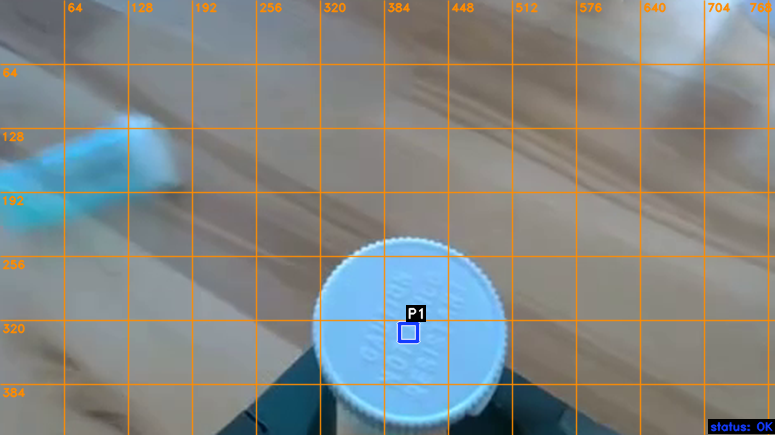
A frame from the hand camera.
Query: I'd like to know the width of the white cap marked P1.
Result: 2.6 centimeters.
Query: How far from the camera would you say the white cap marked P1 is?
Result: 7.1 centimeters.
